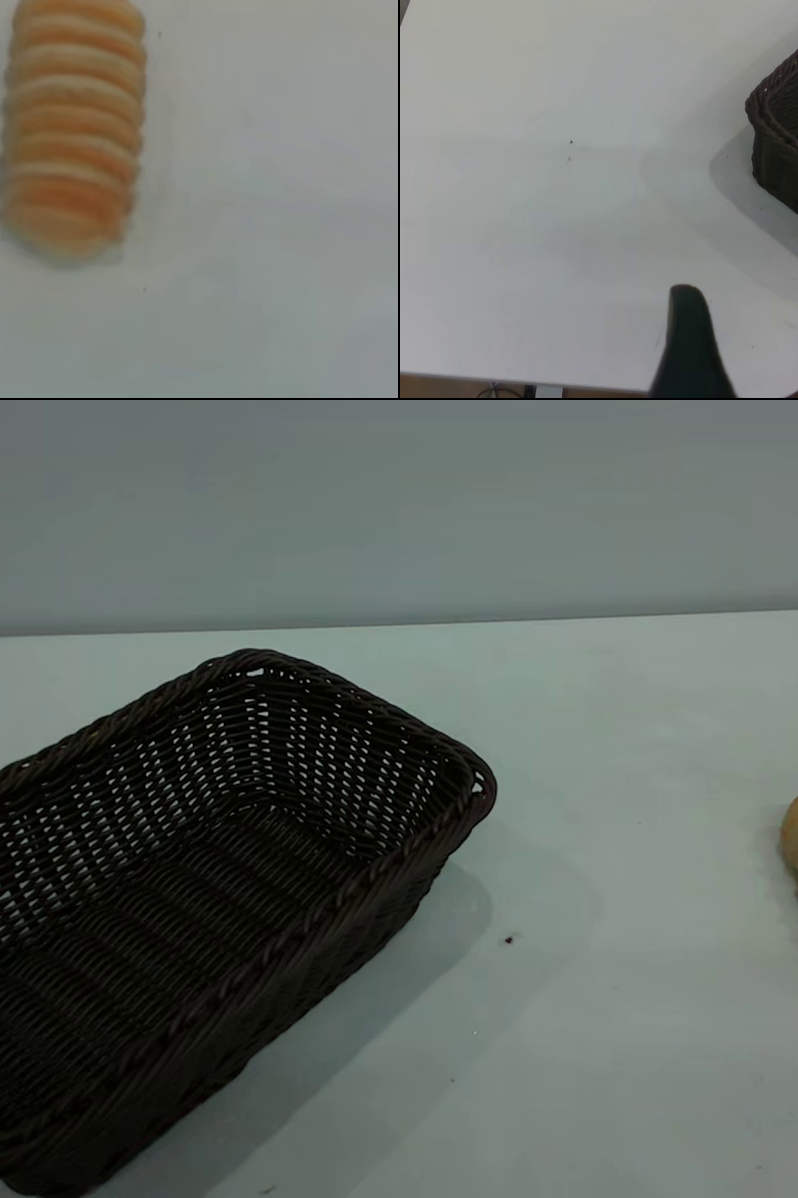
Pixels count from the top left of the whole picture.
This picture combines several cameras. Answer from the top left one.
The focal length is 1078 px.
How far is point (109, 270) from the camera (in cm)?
48.0
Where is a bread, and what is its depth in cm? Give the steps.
Location: (73, 112)
Opposite edges: (3, 111), (142, 120)
Apparent span = √((142 − 3)² + (120 − 111)²) = 139 px
Physical span ≈ 6.1 cm
Distance from the camera = focal length × physical span ÷ apparent span = 1078 × 6.1 ÷ 139 = 47.3 cm
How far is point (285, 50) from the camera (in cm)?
53.9
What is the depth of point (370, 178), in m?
0.507
